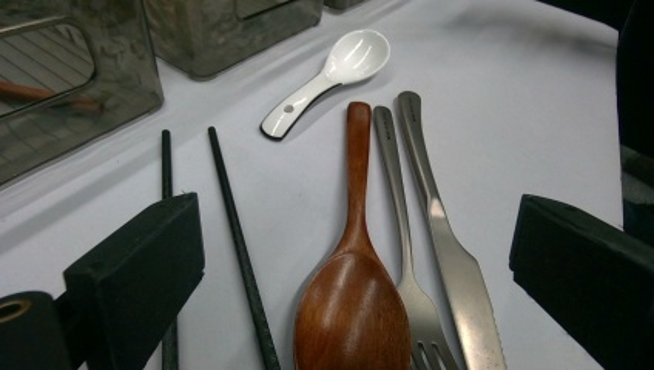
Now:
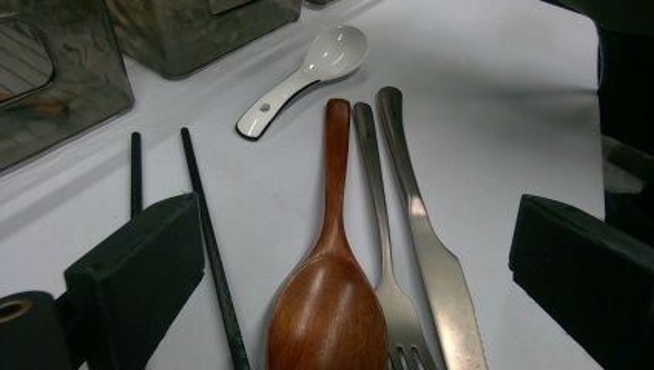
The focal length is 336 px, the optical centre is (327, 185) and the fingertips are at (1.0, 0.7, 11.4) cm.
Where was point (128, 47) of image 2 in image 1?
[159, 48]
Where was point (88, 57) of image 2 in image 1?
[124, 58]
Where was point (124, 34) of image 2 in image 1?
[155, 37]
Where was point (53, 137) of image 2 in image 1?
[89, 133]
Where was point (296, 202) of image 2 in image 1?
[319, 201]
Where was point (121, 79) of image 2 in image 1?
[152, 79]
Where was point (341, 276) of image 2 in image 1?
[364, 273]
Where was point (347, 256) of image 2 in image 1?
[370, 254]
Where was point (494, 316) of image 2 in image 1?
[512, 317]
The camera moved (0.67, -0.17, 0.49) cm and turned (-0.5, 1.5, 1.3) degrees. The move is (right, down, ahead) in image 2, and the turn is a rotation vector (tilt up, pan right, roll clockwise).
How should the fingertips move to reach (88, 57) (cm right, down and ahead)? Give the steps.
Same point in image 1: (124, 58)
Lens distortion: small
Corrected for the turn = (124, 58) rotated by (0.5, -1.5, -1.3) degrees = (108, 57)
Shift in x = 108 − 88 = 20 px
Pixels from centre = 108 − 327 = -219 px
Depth = (focal length × move right − pixels from centre × move ahead) / shift = (336 × 0.67 − (-219) × 0.49) / 20 = (225.12 − (-107.31)) / 20 = 332.43 / 20 = 16.6 cm
Right of the camera = (x − centre x) × depth / focal length = (88 − 327) × 16.6 / 336 = -11.8 cm
Down from the camera = (y − centre y) × depth / focal length = (57 − 185) × 16.6 / 336 = -6.3 cm
Offset = (right, down, depth) − fingertips = (-11.8, -6.3, 16.6) − (1.0, 0.7, 11.4) = (-12.8, -7.0, 5.2) cm
Between the fingers? no
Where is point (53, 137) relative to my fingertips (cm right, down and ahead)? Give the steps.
Same point in image 1: (89, 133)
Lens distortion: small
Corrected for the turn = (89, 133) rotated by (0.5, -1.5, -1.3) degrees = (74, 135)
Shift in x = 74 − 53 = 21 px
Pixels from centre = 74 − 327 = -253 px
Depth = (focal length × move right − pixels from centre × move ahead) / shift = (336 × 0.67 − (-253) × 0.49) / 21 = (225.12 − (-123.97)) / 21 = 349.09 / 21 = 16.6 cm
Right of the camera ≈ -13.7 cm
Down from the camera ≈ -2.4 cm
Offset = (right, down, depth) − fingertips = (-13.7, -2.4, 16.6) − (1.0, 0.7, 11.4) = (-14.7, -3.1, 5.2) cm
Between the fingers? no
